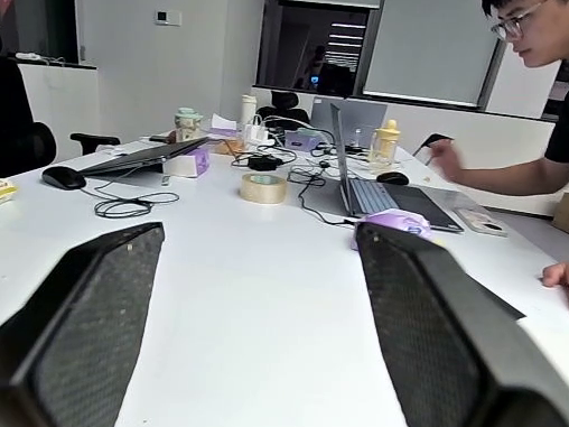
* **measured distance the laptop seen at column 365, row 197 to the tape roll seen at column 259, row 187 (inches):** 11
* **width (the tape roll seen at column 259, row 187) (inches):** 4
* **the tape roll seen at column 259, row 187 depth (from camera) (inches):** 30
